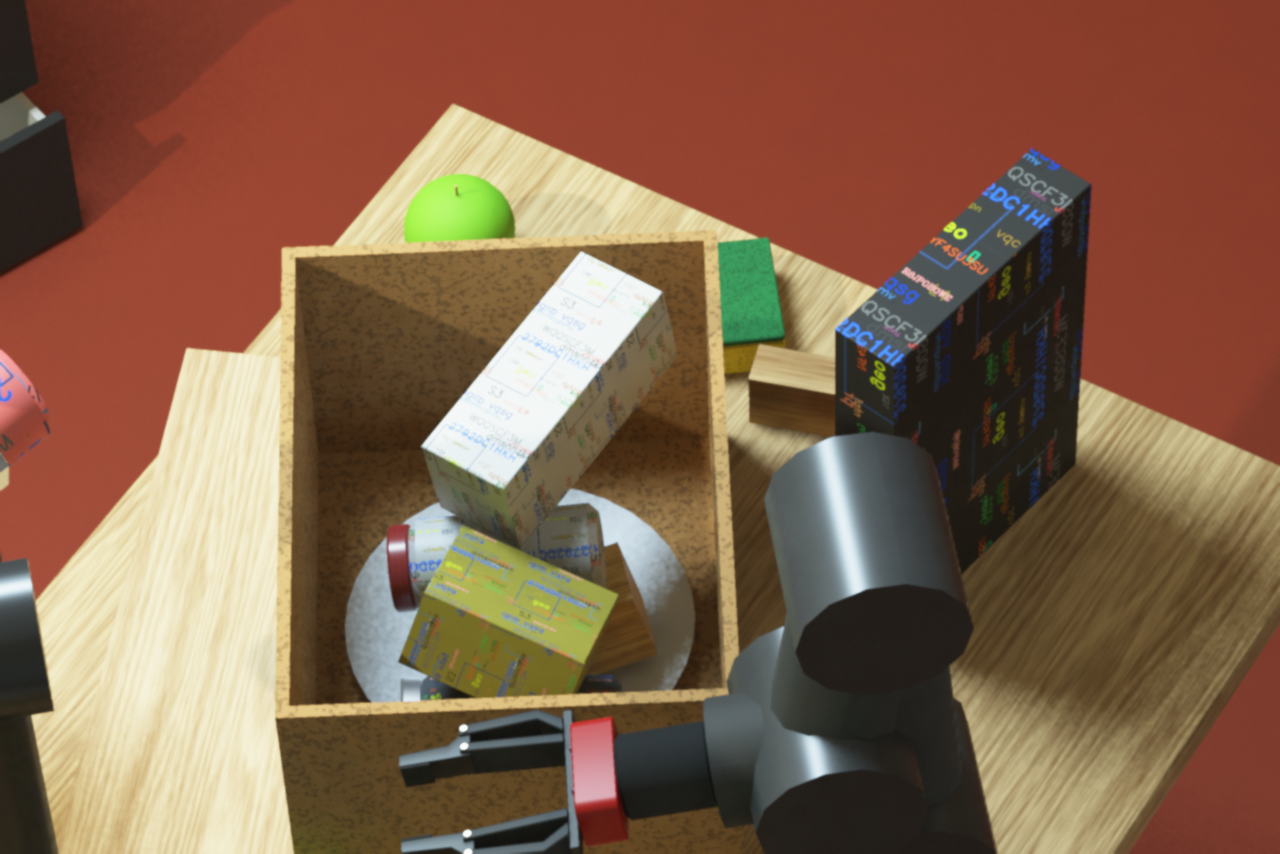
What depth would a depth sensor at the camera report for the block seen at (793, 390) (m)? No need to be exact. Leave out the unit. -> 3.8
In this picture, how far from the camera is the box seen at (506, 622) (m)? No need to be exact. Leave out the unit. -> 3.5
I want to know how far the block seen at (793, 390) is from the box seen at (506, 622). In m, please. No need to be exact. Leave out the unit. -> 0.4
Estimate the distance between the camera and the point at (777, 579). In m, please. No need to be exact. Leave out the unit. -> 3.8
